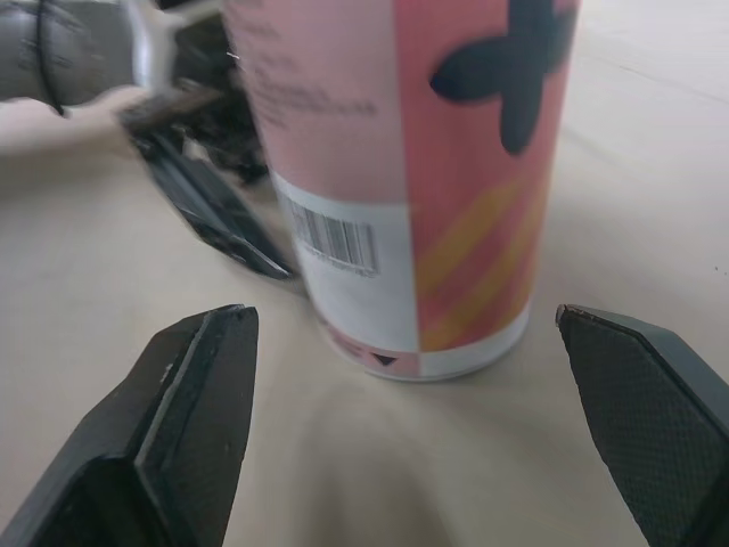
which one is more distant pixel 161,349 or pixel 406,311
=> pixel 406,311
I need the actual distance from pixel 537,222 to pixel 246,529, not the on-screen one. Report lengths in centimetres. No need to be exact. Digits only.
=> 9
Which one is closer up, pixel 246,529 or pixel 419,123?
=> pixel 419,123
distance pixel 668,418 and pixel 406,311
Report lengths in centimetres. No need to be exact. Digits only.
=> 5
